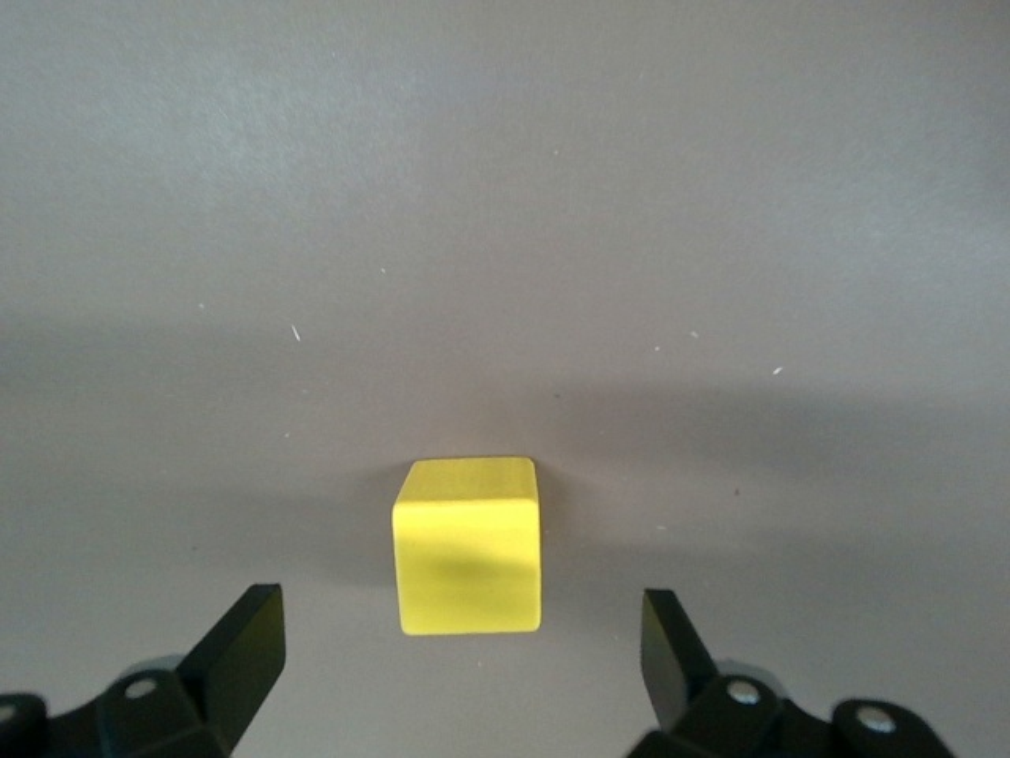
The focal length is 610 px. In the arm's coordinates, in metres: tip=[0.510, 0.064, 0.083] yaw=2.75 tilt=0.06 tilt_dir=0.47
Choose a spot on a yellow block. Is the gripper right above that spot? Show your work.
Yellow block: at (464, 512)
Going straight down, the gripper lands at: (479, 540)
Offset right in the picture ≈ -0.005 m
Offset up in the picture ≈ 0.010 m
Picture right, in the arm's axes = (cos(yaw), sin(yaw)) = (cos(2.75), sin(2.75)) = (-0.924, 0.382)
Picture up, in the arm's axes = (-sin(yaw), cos(yaw)) = (-0.382, -0.924)
Move = offset right × picture right + offset up × picture up = -0.005 × (-0.924, 0.382) + 0.010 × (-0.382, -0.924) = (0.001, -0.011) m
New position = tip + move = (0.510, 0.064) + (0.001, -0.011) = (0.511, 0.053) m
Length of the move = √(0.001² + (-0.011)²) = 0.011 m
Lined up (within 0.02 m)? 0.011 < 0.02, so yes
